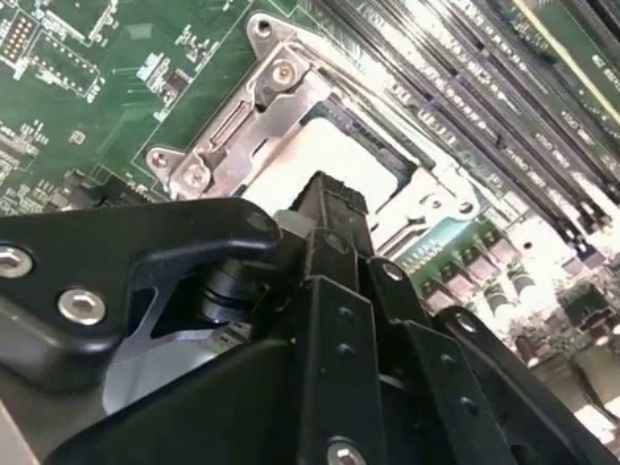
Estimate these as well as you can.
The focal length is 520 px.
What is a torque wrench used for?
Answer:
A torque wrench is used to tighten a bolt or nut to a set amount of turning force.
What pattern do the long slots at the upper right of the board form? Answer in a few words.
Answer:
Parallel diagonal stripes
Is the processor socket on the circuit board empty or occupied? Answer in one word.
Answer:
Occupied
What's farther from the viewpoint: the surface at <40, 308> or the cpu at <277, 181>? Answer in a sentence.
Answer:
Comparing the cpu at <277, 181> and the surface at <40, 308>, the more distant object is the cpu at <277, 181>.
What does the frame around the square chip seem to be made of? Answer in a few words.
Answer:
Silvery metal
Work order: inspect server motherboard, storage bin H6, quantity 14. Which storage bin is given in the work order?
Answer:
The work order gives storage bin H6.
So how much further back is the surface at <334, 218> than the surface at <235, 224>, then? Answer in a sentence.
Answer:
The camera's distance to the surface at <334, 218> is greater than its distance to the surface at <235, 224> by 3.4 centimetres.
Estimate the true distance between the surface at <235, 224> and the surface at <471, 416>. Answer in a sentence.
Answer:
The vector from the surface at <235, 224> to the surface at <471, 416> has a length of 5.9 centimetres.
